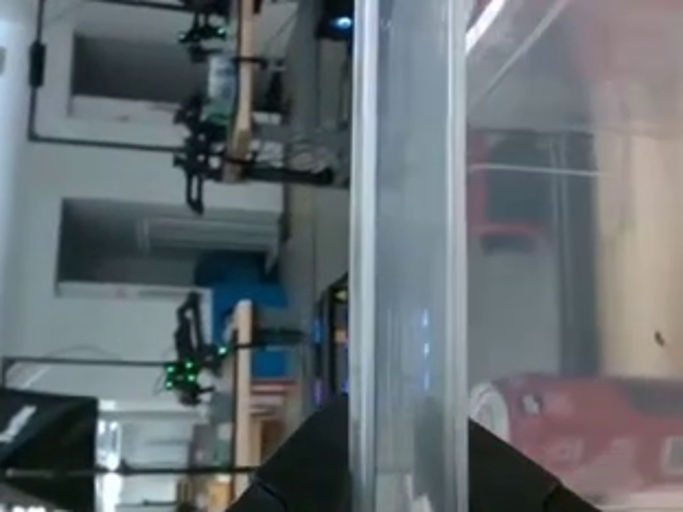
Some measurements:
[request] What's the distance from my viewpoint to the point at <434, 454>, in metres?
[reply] 0.072 m, roughly.
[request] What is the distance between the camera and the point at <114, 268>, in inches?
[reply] Approximately 161.7 in.
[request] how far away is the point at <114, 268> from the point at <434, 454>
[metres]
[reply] roughly 4.250 m
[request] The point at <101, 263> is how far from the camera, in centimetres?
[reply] I'd estimate 409.2 cm.
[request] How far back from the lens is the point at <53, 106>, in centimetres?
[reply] Roughly 384.9 cm.
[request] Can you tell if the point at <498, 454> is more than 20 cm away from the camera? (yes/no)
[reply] No.
